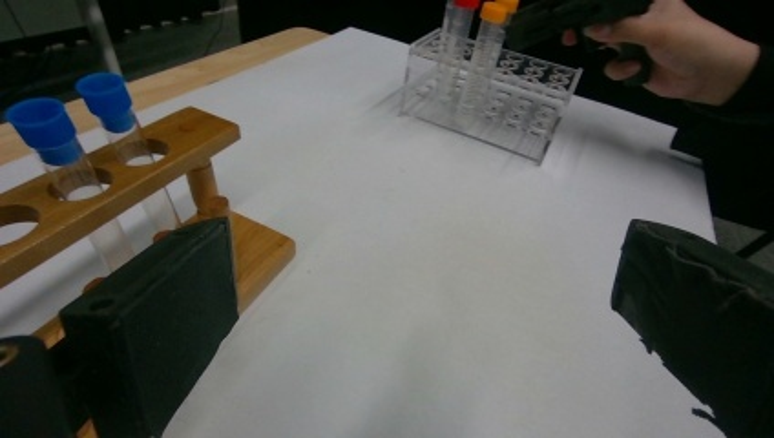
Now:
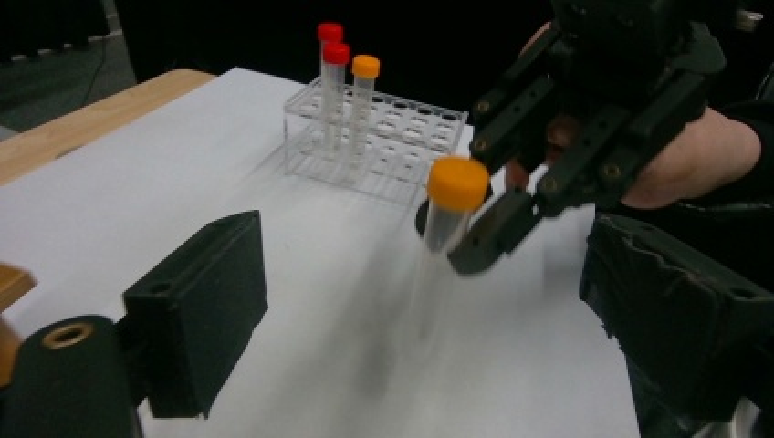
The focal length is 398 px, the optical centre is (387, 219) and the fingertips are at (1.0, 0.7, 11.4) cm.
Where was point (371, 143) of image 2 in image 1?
[486, 88]
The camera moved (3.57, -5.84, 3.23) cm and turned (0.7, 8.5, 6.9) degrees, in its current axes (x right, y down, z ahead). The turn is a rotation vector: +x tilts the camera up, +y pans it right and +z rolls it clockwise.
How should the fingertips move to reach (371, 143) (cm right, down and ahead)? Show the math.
Match in image 1: (486, 88)
Lens distortion: small
With the camera's turn undone = (486, 88) rotated by (-0.7, -8.5, -6.9) degrees = (409, 89)
Parallax in y = 89 − 143 = -54 px
Pixels from centre = 89 − 219 = -130 px
Depth = (focal length × move down − pixels from centre × move ahead) ÷ parallax = (398 × (-5.84) − (-130) × 3.23) ÷ (-54) = (-2324.32 − (-419.9)) ÷ (-54) = -1904.42 ÷ (-54) = 35.3 cm
Right of the camera = (x − centre x) × depth ÷ focal length = (371 − 387) × 35.3 ÷ 398 = -1.4 cm
Down from the camera = (y − centre y) × depth ÷ focal length = (143 − 219) × 35.3 ÷ 398 = -6.7 cm
From the fingertips = (right, down, depth) − fingertips = (-1.4, -6.7, 35.3) − (1.0, 0.7, 11.4) = (-2.4, -7.4, 23.9) cm
Between the fingers? no
